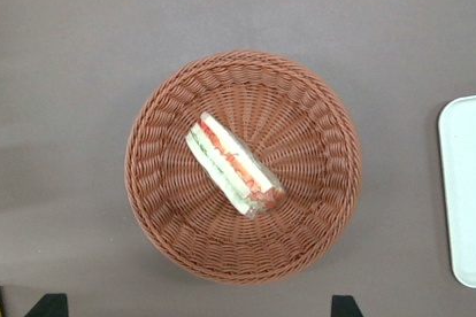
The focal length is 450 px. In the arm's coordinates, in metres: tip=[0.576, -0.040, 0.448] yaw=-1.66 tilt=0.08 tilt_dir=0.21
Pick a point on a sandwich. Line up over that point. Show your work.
Sandwich: at (233, 165)
Going straight down, the gripper lands at: (231, 177)
Gap right in the image ~ 0.003 m
Gap up in the image ~ 0.012 m
Image right, in the arm's axes = (cos(yaw), sin(yaw)) = (cos(-1.66), sin(-1.66)) = (-0.089, -0.996)
Image up, in the arm's axes = (-sin(yaw), cos(yaw)) = (0.996, -0.089)
Move = gap right * image right + gap up * image up = 0.003 * (-0.089, -0.996) + 0.012 * (0.996, -0.089) = (0.012, -0.004) m
Goal = tip + move = (0.576, -0.040) + (0.012, -0.004) = (0.588, -0.044) m
Length of the move = sqrt(0.012**2 + (-0.004)**2) = 0.013 m
Lined up before moving (within 0.02 m)? 0.013 < 0.02, so yes
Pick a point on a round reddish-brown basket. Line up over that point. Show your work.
Round reddish-brown basket: at (164, 210)
Going straight down, the gripper lands at: (231, 177)
Gap right in the image ~ -0.091 m
Gap up in the image ~ -0.055 m
Image right, in the arm's axes = (cos(yaw), sin(yaw)) = (cos(-1.66), sin(-1.66)) = (-0.089, -0.996)
Image up, in the arm's axes = (-sin(yaw), cos(yaw)) = (0.996, -0.089)
Move = gap right * image right + gap up * image up = -0.091 * (-0.089, -0.996) + (-0.055) * (0.996, -0.089) = (-0.047, 0.096) m
Goal = tip + move = (0.576, -0.040) + (-0.047, 0.096) = (0.529, 0.056) m
Length of the move = sqrt((-0.047)**2 + 0.096**2) = 0.107 m
Lined up before moving (within 0.02 m)? 0.107 >= 0.02, so no
